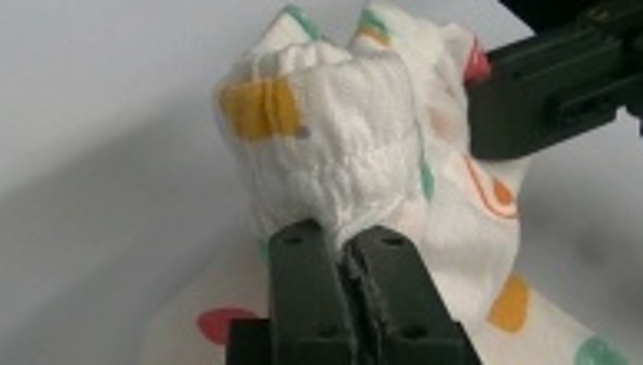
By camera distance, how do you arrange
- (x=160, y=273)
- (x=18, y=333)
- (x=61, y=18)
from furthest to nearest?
(x=61, y=18) → (x=160, y=273) → (x=18, y=333)

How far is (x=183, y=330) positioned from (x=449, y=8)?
27.2cm

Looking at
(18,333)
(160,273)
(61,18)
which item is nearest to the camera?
(18,333)

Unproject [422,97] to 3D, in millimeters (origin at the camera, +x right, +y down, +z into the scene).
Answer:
(22, -19, 165)

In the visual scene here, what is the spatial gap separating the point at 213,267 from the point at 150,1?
11.7 centimetres

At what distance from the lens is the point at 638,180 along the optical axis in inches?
14.46

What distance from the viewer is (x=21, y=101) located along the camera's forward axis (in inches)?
7.79

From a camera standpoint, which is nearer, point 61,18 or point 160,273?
point 160,273

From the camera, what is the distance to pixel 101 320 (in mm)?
165

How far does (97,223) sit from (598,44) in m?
0.136

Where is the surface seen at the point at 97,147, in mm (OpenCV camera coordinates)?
(-63, -10, 201)

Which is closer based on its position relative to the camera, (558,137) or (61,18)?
(558,137)

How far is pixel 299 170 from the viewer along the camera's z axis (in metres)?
0.111

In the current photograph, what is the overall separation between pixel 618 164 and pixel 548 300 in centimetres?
13.7

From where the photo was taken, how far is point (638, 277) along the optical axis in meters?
0.304

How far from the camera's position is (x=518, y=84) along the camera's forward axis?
18.3 cm

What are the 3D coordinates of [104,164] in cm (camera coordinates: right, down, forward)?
(-6.0, -0.5, 19.7)

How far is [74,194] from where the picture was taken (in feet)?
0.607

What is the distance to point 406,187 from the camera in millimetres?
127

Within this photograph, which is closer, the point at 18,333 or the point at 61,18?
the point at 18,333

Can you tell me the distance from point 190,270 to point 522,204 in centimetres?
15.9

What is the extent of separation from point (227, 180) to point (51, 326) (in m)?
0.076

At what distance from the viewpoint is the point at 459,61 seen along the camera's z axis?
17.9cm
